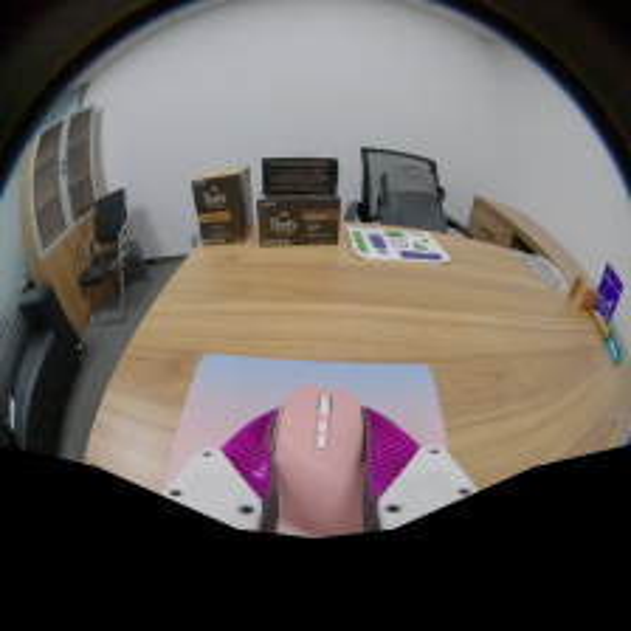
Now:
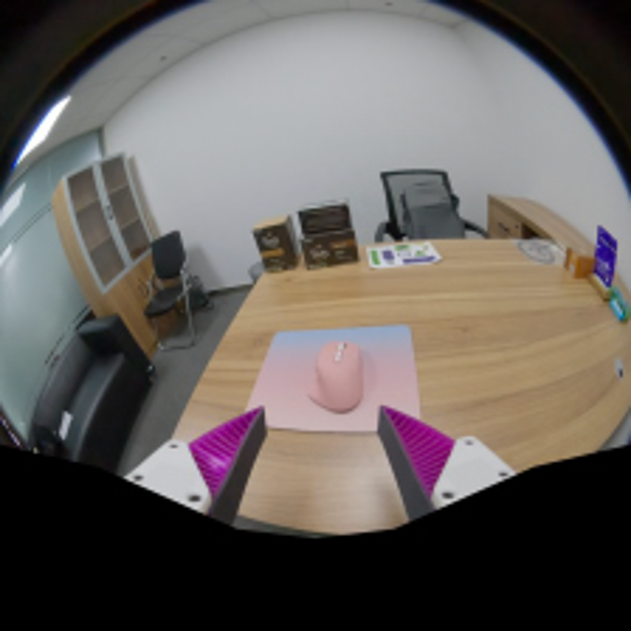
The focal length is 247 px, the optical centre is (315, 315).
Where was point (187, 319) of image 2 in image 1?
[120, 291]
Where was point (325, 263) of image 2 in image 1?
[288, 239]
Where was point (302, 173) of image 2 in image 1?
[270, 136]
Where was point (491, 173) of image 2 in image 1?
[479, 174]
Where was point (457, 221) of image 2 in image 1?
[440, 215]
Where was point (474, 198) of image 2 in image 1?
[454, 196]
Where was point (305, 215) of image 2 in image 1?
[272, 166]
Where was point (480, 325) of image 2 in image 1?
[513, 369]
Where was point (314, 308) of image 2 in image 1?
[268, 313]
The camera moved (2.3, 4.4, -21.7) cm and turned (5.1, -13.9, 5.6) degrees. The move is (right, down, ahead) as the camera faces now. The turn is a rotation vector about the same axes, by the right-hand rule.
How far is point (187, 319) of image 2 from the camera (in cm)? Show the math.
In image 1: (120, 291)
Lens distortion: too large to triangulate
Depth ~ 214.4 cm
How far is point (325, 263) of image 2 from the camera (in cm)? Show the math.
In image 1: (288, 239)
Lens distortion: small
With the camera's turn undone = (288, 239) rotated by (-5.1, 13.9, -5.6) degrees = (342, 263)
Parallax in x = 342 - 325 = 17 px
Pixels from centre = 342 - 315 = 27 px
Depth = (focal length * move right - pixels from centre * move ahead) / parallax = (247 * 2.3 - 27 * (-21.7)) / 17 = (568.1 - (-585.9)) / 17 = 1154 / 17 = 67.9 cm
